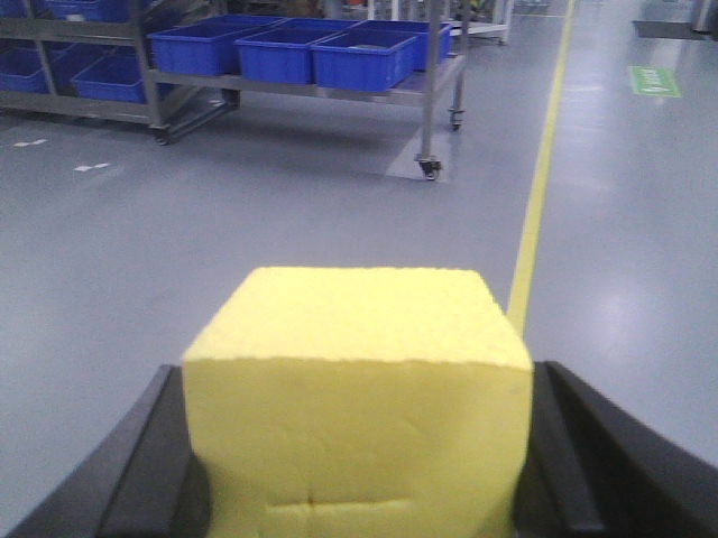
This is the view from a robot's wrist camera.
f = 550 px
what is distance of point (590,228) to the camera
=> The camera is 2076 mm from point (590,228).
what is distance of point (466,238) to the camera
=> The camera is 2036 mm from point (466,238).
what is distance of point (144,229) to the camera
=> The camera is 2166 mm from point (144,229).
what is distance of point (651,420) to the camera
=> The camera is 1309 mm from point (651,420).
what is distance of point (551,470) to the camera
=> The camera is 89 mm from point (551,470).
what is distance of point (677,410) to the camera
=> The camera is 1335 mm from point (677,410).
